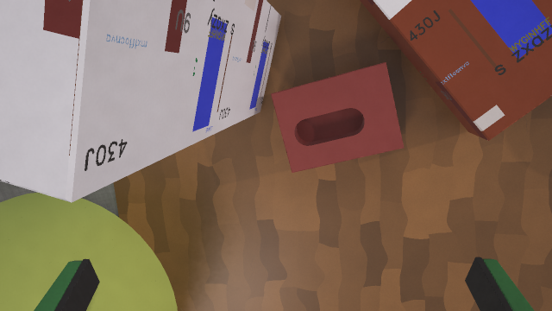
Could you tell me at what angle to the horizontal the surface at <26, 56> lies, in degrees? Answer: 0
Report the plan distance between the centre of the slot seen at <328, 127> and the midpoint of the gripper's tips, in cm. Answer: 3
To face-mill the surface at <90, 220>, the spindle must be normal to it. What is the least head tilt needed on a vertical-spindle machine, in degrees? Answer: 90
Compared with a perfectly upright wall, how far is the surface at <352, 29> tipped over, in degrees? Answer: 90
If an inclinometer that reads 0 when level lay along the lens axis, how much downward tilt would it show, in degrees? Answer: 74
